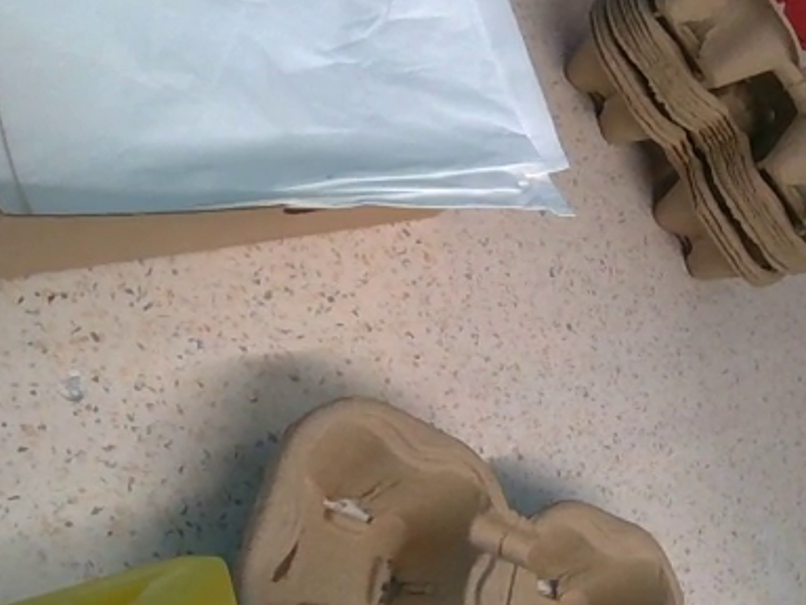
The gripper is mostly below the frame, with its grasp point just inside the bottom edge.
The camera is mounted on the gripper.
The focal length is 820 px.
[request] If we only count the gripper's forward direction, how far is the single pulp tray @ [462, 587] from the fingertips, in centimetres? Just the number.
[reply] 15.6
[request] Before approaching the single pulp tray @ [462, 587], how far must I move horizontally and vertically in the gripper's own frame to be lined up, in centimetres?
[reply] left 2.7, down 16.1
